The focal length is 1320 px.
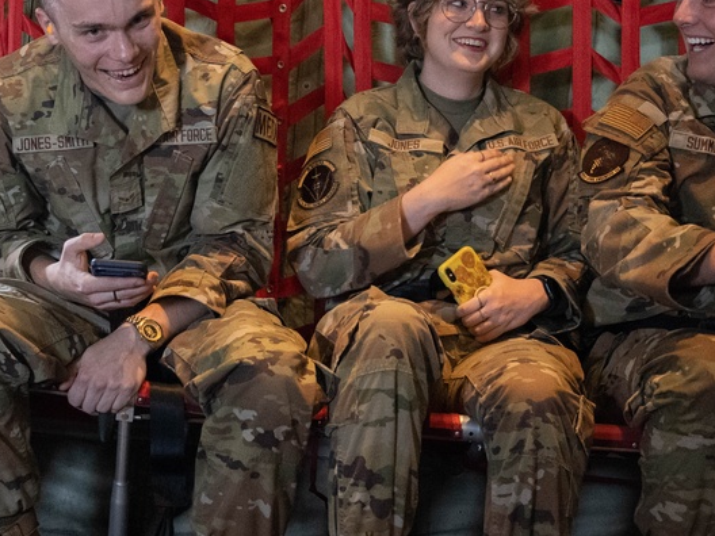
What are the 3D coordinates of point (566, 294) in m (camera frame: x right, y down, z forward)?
(0.46, 0.06, 2.91)

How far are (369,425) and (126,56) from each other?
38.9 inches

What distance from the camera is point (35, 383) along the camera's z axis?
2.72 metres

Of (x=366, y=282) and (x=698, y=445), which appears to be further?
(x=366, y=282)

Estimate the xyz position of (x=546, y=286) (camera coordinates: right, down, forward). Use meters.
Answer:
(0.42, 0.04, 2.91)

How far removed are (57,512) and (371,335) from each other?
3.94 ft

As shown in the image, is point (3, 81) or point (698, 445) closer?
point (698, 445)

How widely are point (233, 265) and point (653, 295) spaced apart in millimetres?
914

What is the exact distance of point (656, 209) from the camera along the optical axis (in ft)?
9.25

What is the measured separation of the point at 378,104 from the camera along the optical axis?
10.4ft

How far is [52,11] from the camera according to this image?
2894 millimetres

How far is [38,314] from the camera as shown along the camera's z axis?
277cm

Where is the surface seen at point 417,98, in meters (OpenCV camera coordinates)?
(0.15, -0.41, 3.18)

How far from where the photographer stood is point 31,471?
267cm

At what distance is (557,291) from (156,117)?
38.5 inches

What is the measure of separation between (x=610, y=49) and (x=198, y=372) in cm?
161

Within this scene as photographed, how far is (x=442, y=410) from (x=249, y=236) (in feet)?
2.01

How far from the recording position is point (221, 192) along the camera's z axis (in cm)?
300

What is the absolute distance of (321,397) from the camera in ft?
8.52

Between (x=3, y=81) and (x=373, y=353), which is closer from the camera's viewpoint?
(x=373, y=353)

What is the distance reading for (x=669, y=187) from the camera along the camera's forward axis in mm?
2928
